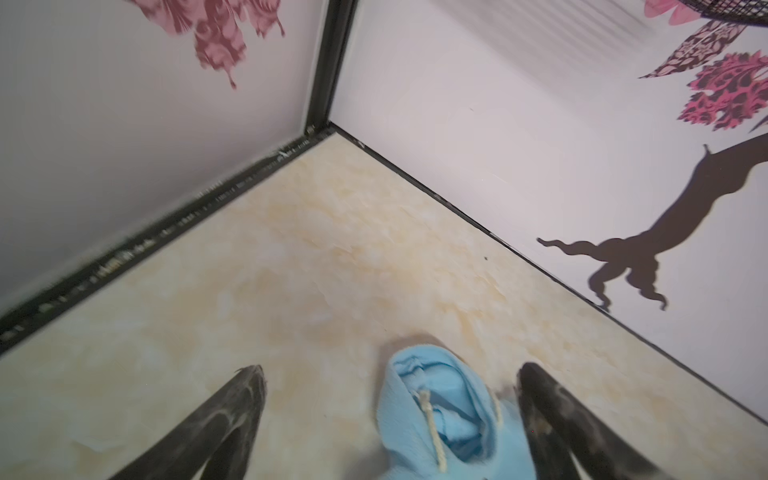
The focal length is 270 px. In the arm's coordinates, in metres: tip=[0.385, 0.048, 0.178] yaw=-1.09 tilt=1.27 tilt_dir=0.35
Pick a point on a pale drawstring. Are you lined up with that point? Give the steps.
Pale drawstring: at (432, 428)
Spot straight below the gripper: (302, 453)
Error right in the image ≈ 0.099 m
Error up in the image ≈ 0.015 m
Image right, in the arm's axes = (cos(yaw), sin(yaw)) = (cos(-1.09), sin(-1.09)) = (0.462, -0.887)
Image up, in the arm's axes = (-sin(yaw), cos(yaw)) = (0.887, 0.462)
Move = error right × image right + error up × image up = 0.099 × (0.462, -0.887) + 0.015 × (0.887, 0.462) = (0.059, -0.081) m
Goal = tip + move = (0.385, 0.048) + (0.059, -0.081) = (0.444, -0.033) m
Length of the move = √(0.059² + (-0.081)²) = 0.100 m
Lined up (within 0.02 m)? 0.100 ≥ 0.02, so no
